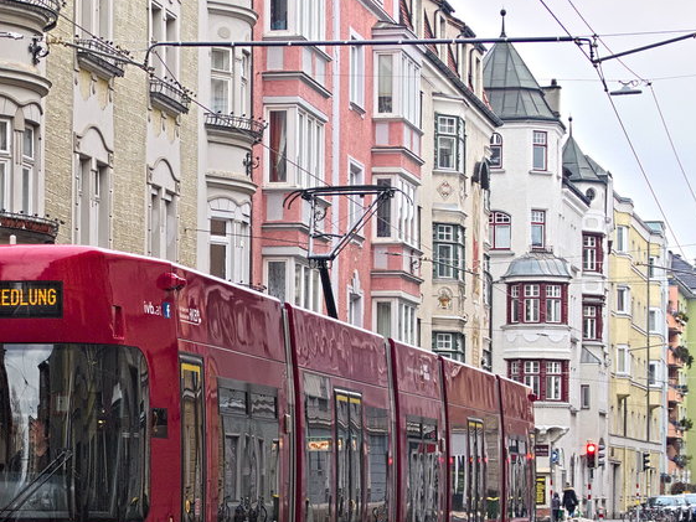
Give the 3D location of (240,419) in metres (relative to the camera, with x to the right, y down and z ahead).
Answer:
(-0.93, 1.36, 17.94)

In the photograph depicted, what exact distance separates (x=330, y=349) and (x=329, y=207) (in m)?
28.1

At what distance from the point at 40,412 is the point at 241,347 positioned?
2.96 metres

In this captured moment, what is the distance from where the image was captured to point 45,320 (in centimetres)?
1568

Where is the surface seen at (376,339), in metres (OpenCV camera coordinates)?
(0.32, 0.87, 23.42)

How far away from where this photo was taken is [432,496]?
26185 mm

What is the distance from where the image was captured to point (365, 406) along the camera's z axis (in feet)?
75.2

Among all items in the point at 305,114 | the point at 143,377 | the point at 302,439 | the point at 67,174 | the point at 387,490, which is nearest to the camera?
the point at 143,377

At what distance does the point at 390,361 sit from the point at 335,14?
27.5 m

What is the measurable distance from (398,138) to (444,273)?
9.13 meters

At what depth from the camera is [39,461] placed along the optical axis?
50.5ft

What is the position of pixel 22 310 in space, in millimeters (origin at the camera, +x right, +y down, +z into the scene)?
(-2452, 372, 15710)

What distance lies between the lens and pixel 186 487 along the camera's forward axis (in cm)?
1642

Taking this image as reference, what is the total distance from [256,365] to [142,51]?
60.6 feet

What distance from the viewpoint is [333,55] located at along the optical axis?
50781 mm

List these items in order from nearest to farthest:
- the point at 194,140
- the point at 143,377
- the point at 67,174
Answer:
the point at 143,377 < the point at 67,174 < the point at 194,140

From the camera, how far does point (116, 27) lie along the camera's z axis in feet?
115

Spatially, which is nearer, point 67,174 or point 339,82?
point 67,174

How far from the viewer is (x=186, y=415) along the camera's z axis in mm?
16545

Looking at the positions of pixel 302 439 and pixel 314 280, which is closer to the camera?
pixel 302 439

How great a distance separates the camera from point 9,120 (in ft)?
97.7

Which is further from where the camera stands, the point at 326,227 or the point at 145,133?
the point at 326,227

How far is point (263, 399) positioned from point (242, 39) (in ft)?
78.9
